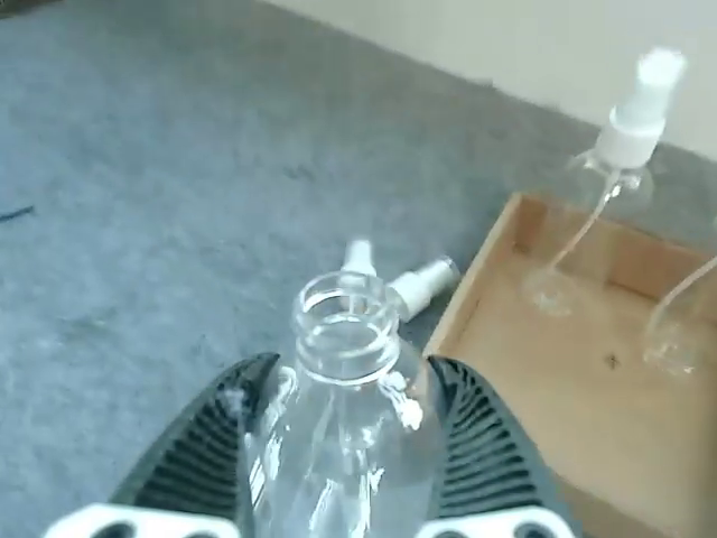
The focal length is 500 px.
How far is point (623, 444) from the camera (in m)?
0.24
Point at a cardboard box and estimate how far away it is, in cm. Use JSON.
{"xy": [623, 430], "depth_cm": 24.4}
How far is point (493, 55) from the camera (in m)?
0.44
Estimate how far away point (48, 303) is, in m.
0.28
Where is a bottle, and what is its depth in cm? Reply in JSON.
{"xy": [606, 182], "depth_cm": 22.4}
